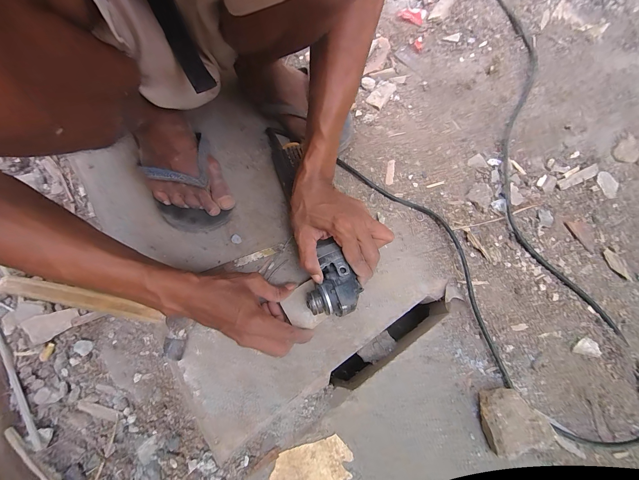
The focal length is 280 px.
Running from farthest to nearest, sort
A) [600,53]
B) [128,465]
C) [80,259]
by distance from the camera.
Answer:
1. [600,53]
2. [128,465]
3. [80,259]

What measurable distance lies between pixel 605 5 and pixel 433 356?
648 mm

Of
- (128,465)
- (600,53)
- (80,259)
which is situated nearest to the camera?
(80,259)

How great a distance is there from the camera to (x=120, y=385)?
14.44 inches

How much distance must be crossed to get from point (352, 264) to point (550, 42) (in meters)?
0.505

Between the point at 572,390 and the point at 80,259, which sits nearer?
the point at 80,259

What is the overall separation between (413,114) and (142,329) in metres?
0.546

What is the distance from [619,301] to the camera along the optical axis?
376 millimetres

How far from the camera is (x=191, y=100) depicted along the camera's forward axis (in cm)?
38.1

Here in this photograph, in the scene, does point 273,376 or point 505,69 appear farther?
point 505,69

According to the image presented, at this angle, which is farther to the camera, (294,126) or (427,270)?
(294,126)

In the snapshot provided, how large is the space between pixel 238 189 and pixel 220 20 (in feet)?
0.761

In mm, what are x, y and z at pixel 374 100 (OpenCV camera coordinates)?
(96, -247, 493)

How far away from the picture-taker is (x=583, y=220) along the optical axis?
403 mm

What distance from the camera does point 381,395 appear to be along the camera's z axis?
1.166ft

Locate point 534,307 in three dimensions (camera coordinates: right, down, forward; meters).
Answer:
(0.293, 0.092, 0.380)

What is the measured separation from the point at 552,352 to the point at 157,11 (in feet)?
1.903

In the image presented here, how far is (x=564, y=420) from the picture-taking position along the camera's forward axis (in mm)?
339

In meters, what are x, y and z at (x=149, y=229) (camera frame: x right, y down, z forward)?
(-0.260, -0.016, 0.427)

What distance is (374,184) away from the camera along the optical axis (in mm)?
442

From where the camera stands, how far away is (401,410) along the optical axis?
350 mm

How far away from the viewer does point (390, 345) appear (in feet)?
1.359

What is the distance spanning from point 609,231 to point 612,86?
220 mm
